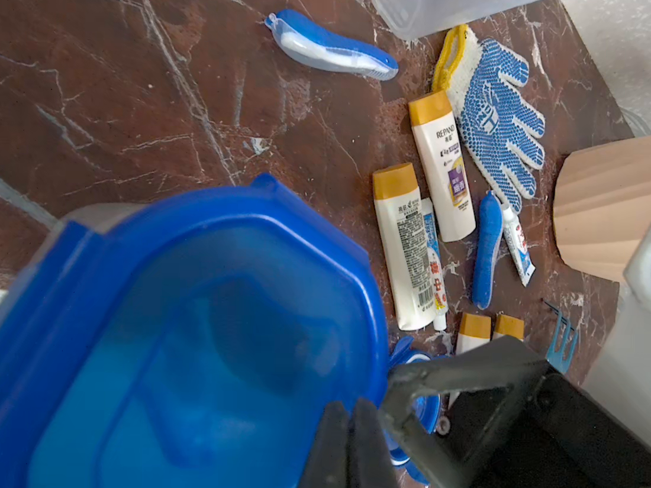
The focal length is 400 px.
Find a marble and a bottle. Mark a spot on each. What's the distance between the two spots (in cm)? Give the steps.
Marble: at (32, 62), depth ≈ 17.3 cm
Bottle: at (431, 112), depth ≈ 32.0 cm
Offset in the image plane ≈ 20.5 cm
Depth offset = 32.0 − 17.3 = 14.7 cm
Total distance = √(offset in the image plane² + depth offset²) = √(20.5² + 14.7²) = 25.2 cm
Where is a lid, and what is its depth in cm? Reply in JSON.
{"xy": [395, 180], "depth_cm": 29.3}
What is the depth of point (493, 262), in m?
0.397
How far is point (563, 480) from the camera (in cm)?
14.5
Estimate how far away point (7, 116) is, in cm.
16.8
